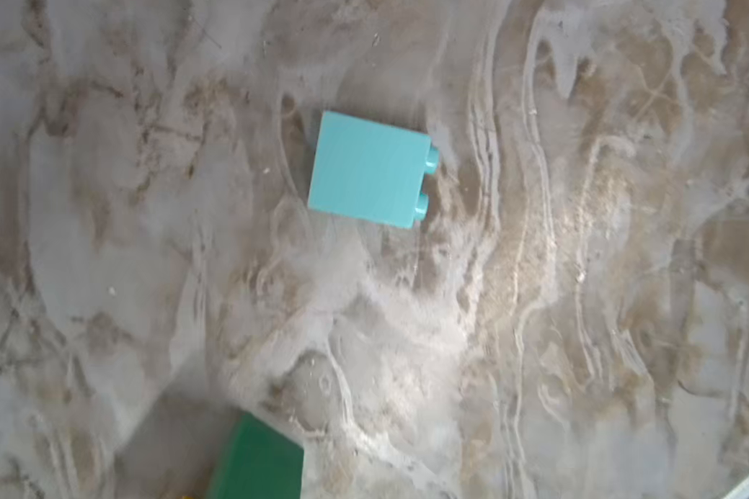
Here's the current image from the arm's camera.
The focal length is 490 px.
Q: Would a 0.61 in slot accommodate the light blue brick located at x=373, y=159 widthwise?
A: no
